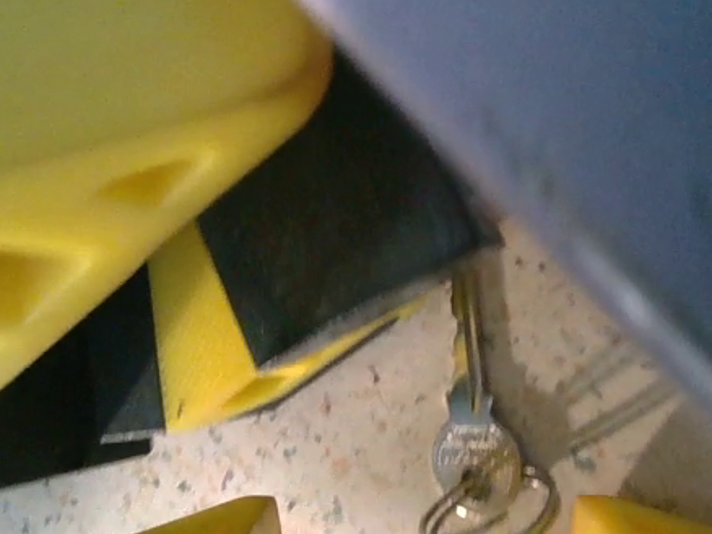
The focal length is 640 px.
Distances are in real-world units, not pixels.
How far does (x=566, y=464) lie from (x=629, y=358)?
0.75 inches

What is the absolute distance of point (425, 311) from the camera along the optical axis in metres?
0.11

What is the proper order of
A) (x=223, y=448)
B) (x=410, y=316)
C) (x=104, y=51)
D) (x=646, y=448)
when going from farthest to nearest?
(x=223, y=448), (x=410, y=316), (x=646, y=448), (x=104, y=51)

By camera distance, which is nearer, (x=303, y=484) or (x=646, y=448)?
(x=646, y=448)

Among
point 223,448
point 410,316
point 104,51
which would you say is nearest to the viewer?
point 104,51

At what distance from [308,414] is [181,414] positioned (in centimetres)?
3.1

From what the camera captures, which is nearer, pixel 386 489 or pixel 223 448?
pixel 386 489

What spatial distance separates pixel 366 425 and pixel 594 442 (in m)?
0.04

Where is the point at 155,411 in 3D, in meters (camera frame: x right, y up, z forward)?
(-0.031, -0.022, 0.101)

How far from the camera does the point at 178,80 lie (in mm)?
41

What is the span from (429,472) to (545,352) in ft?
0.10

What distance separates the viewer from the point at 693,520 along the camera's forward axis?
83mm

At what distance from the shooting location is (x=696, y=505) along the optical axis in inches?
3.25

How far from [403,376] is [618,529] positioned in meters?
0.04

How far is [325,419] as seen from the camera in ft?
0.39

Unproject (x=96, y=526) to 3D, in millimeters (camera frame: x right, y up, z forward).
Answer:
(-62, -63, 156)

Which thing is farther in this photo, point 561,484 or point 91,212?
point 561,484

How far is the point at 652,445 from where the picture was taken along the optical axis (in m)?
0.09

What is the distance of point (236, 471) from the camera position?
0.13m

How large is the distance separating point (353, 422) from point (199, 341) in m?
0.04

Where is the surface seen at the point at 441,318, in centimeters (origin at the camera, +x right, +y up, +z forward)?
(1.4, -0.9, 10.6)

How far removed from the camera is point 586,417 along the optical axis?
0.09 meters

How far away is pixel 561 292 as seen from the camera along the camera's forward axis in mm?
95
